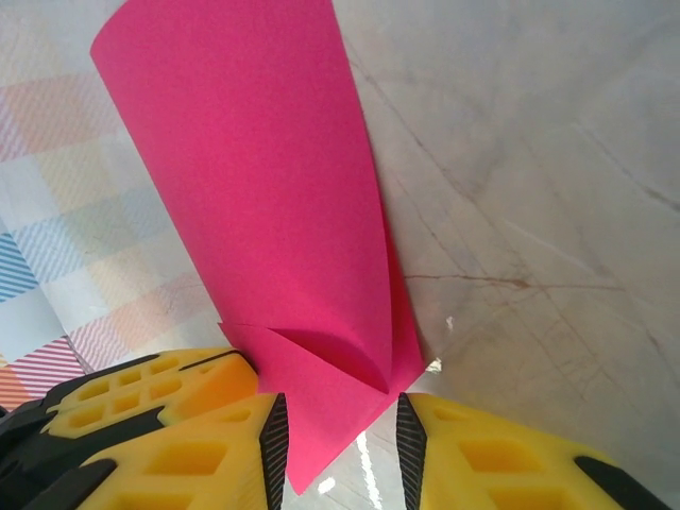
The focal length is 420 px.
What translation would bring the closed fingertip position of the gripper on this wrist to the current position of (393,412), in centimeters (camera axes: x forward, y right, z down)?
(1.9, 1.4, 0.7)

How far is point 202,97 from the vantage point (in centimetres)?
10.5

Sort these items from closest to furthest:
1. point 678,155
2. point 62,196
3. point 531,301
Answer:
point 678,155 → point 531,301 → point 62,196

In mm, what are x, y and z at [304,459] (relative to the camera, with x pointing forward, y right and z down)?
(162, -12, 79)

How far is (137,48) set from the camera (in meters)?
0.115

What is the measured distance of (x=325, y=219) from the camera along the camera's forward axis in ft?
0.307

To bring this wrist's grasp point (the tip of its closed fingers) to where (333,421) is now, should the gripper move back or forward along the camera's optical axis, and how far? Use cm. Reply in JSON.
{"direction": "forward", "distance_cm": 4.0}

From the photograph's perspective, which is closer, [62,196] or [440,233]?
[440,233]

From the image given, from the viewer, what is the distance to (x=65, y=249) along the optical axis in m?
0.319

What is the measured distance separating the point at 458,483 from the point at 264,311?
8.8 centimetres

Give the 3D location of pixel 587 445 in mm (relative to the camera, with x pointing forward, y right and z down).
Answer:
(74, 45, 34)

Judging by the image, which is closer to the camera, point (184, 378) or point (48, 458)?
point (48, 458)

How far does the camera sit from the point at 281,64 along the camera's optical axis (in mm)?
82

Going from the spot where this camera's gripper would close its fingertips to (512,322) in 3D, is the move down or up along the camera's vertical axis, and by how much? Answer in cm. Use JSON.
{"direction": "up", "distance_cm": 2.3}

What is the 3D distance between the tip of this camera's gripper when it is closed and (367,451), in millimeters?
48

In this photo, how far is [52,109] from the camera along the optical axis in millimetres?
192

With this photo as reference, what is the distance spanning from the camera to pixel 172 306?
7.92 inches

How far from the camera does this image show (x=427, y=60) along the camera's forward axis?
0.062m

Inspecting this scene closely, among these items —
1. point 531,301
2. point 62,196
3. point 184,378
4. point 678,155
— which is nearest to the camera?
point 678,155

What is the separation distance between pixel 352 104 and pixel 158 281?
155mm

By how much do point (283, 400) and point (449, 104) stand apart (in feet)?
0.216

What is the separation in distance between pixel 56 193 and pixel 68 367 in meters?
0.495

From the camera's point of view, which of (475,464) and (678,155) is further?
(475,464)

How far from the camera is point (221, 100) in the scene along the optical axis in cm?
10.0

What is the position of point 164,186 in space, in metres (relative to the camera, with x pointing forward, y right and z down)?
(0.145, -0.059, -0.024)

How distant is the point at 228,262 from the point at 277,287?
0.082ft

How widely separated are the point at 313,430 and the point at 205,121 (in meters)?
0.106
